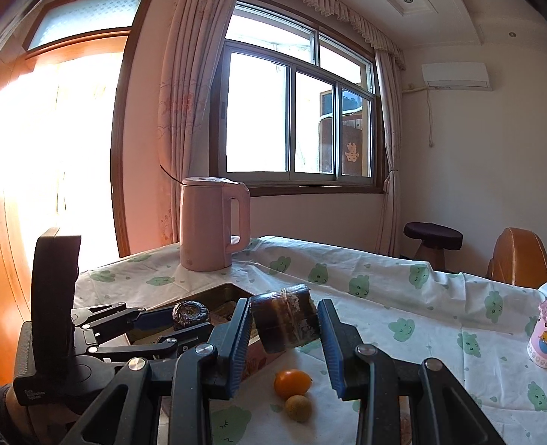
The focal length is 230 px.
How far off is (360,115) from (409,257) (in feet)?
5.231

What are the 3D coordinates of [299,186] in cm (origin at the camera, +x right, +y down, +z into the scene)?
(18.8, -26.3, 163.7)

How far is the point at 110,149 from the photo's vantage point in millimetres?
918

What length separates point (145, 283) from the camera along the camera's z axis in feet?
1.475

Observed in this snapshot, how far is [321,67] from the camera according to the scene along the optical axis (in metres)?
1.709

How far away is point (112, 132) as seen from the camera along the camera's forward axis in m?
0.897

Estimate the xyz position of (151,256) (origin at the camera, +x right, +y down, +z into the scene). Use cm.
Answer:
(-32.7, 8.2, 54.6)

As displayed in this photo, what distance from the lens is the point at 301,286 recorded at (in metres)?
0.114

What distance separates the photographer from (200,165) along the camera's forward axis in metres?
1.187

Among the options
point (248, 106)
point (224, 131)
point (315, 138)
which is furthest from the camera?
point (315, 138)

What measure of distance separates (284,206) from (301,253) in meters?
1.076

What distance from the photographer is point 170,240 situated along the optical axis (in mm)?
1077

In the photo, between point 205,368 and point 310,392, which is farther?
point 310,392

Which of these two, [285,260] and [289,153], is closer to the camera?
[285,260]

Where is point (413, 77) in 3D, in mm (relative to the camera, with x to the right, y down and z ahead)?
(1598, -1762, 1941)

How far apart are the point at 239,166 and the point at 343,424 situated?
1.439 m

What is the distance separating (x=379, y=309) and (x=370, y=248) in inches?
82.49

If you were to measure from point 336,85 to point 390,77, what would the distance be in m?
0.773

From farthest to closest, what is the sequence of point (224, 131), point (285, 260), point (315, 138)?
point (315, 138) > point (224, 131) > point (285, 260)

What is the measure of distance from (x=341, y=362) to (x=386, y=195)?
245.6 cm

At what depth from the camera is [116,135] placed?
0.913 m

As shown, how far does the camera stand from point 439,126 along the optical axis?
1.855 metres

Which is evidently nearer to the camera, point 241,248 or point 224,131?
point 241,248
